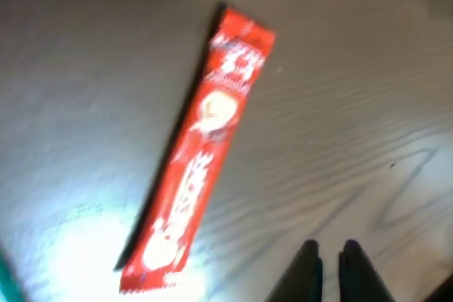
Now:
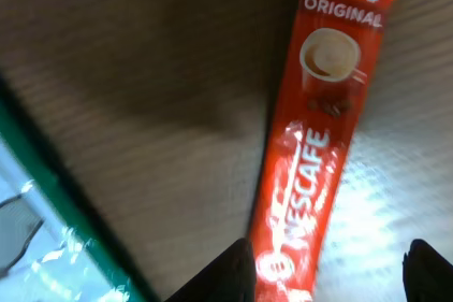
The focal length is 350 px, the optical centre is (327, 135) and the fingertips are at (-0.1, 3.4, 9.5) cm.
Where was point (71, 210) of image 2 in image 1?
out of view
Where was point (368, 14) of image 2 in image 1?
[243, 87]
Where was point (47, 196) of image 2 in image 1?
out of view
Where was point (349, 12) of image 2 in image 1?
[233, 84]
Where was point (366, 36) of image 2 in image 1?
[240, 98]
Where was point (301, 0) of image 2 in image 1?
[204, 73]
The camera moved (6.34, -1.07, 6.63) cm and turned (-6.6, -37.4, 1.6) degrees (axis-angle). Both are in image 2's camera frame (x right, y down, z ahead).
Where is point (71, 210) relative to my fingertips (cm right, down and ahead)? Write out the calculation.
In image 1: out of view, so can't triangulate
Depth: about 12.2 cm
Right of the camera = (x - centre x) * depth / focal length = (71 - 327) * 12.2 / 350 = -8.9 cm
Down from the camera = (y - centre y) * depth / focal length = (210 - 135) * 12.2 / 350 = 2.6 cm
Offset = (right, down, depth) - fingertips = (-8.9, 2.6, 12.2) - (-0.1, 3.4, 9.5) = (-8.8, -0.8, 2.7) cm
If I closed now, would that point be between the fingertips? no
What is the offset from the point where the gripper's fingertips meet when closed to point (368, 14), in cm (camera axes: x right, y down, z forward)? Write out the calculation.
In image 1: (243, 87)
Lens distortion: small
Without the rotation = (243, 87) rotated by (6.6, 37.4, -1.6) degrees = (481, 38)
Parallax in x = 481 - 368 = 113 px
Pixels from centre = 481 - 327 = 154 px
Depth = (focal length * move right - pixels from centre * move ahead) / parallax = (350 * 6.34 - 154 * 6.63) / 113 = (2219 - 1021.02) / 113 = 1197.98 / 113 = 10.6 cm
Right of the camera = (x - centre x) * depth / focal length = (368 - 327) * 10.6 / 350 = 1.2 cm
Down from the camera = (y - centre y) * depth / focal length = (14 - 135) * 10.6 / 350 = -3.7 cm
Offset = (right, down, depth) - fingertips = (1.2, -3.7, 10.6) - (-0.1, 3.4, 9.5) = (1.3, -7.1, 1.1) cm
If I closed now, would that point be between the fingertips? no
